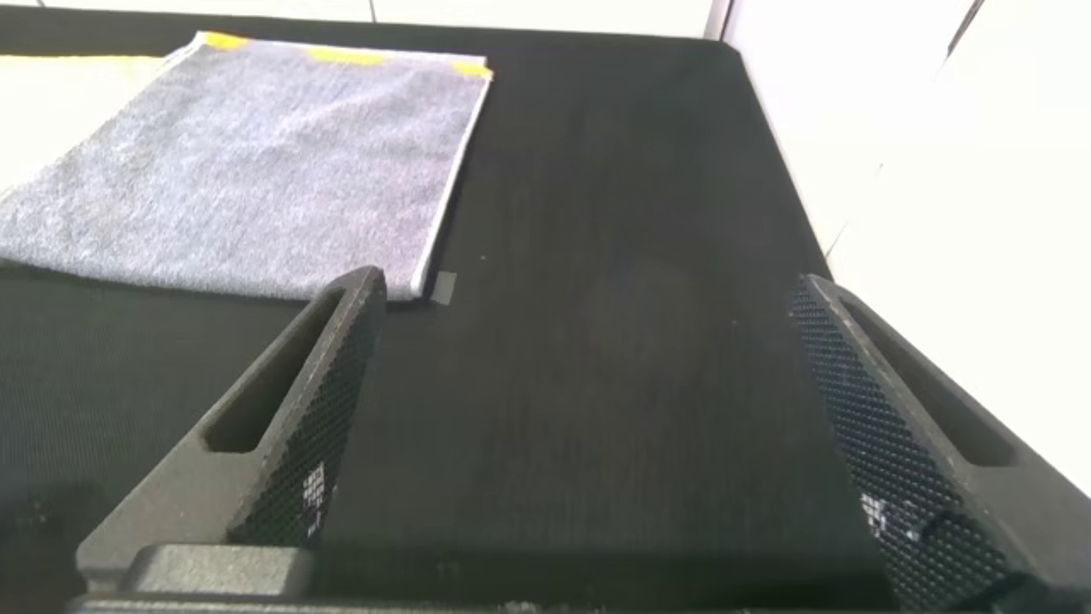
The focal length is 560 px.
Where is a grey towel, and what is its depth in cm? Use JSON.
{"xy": [239, 162], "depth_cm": 46.8}
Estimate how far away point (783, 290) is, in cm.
40.9
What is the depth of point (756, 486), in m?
0.311
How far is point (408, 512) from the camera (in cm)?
29.4
